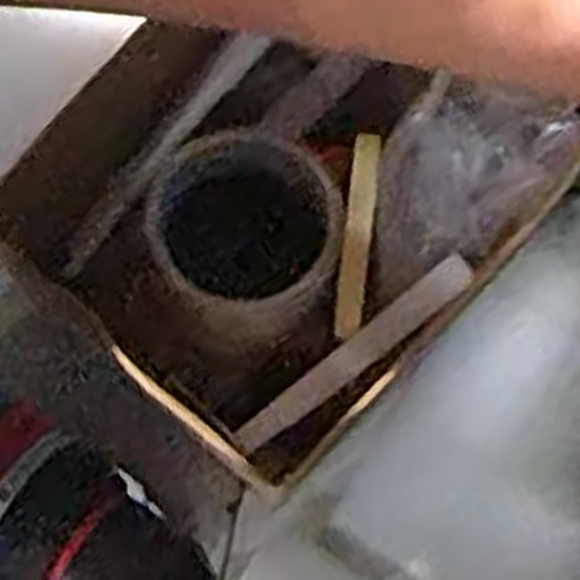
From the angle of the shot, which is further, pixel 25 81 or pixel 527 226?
pixel 25 81

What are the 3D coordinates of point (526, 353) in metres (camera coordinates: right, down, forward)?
(0.122, 0.033, 0.604)

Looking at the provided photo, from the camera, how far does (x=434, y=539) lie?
1.874ft

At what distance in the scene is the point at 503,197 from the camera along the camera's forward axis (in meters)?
0.512

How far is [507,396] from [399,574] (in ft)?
0.352

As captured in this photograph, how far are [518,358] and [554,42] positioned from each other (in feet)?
1.325

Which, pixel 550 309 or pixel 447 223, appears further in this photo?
pixel 550 309

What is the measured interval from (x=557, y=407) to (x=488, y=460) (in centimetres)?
4.4

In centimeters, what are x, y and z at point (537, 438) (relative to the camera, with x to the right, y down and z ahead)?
(12.4, 7.4, 58.8)

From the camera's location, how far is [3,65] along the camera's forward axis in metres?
0.623

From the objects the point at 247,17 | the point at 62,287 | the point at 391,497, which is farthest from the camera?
the point at 391,497

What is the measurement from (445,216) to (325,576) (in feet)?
0.598

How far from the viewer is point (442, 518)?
57.5 cm

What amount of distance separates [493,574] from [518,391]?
9.4 centimetres

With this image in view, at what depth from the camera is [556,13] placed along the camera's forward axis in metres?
0.213

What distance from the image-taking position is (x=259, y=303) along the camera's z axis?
521mm

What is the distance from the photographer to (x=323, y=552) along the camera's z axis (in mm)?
562

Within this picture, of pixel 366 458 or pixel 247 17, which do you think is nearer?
pixel 247 17

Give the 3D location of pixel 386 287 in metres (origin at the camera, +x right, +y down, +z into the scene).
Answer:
(0.043, -0.001, 0.518)

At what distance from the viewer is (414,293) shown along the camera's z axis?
51.6cm

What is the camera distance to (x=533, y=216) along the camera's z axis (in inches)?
20.32

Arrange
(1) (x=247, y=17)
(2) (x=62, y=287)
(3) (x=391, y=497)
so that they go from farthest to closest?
(3) (x=391, y=497) → (2) (x=62, y=287) → (1) (x=247, y=17)

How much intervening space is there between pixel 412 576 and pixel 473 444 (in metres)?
0.074
